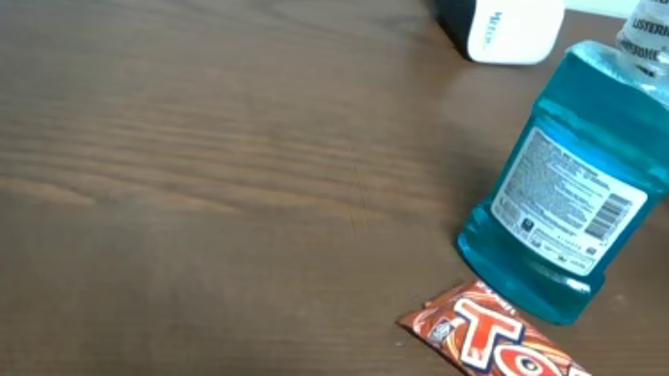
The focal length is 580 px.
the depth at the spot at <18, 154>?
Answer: 315 mm.
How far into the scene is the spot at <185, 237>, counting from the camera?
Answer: 296 mm.
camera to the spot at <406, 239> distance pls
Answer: 327 mm.
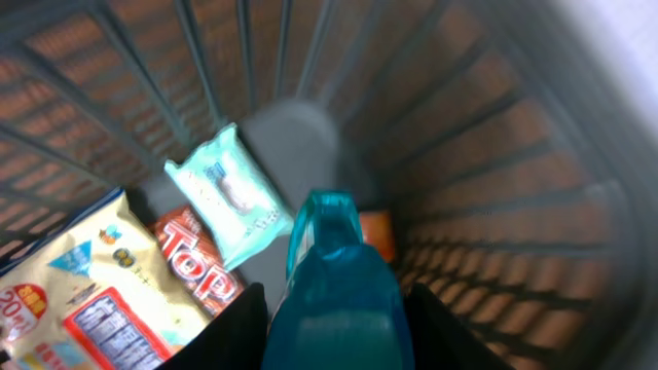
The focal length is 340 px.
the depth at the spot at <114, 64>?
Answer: 176 mm.
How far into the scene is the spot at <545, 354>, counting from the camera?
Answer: 178 mm.
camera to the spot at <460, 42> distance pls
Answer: 203 mm.
